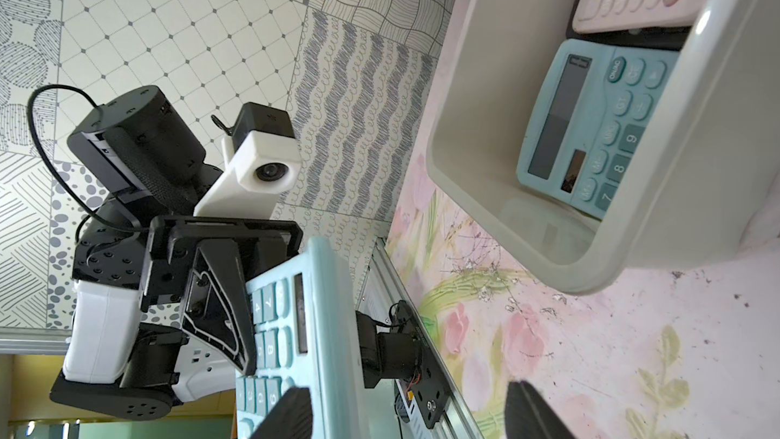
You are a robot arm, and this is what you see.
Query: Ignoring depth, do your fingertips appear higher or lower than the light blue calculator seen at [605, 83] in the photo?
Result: lower
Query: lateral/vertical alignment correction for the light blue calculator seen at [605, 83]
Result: right by 155 millimetres; up by 35 millimetres
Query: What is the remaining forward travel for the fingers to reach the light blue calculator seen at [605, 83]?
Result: ~229 millimetres
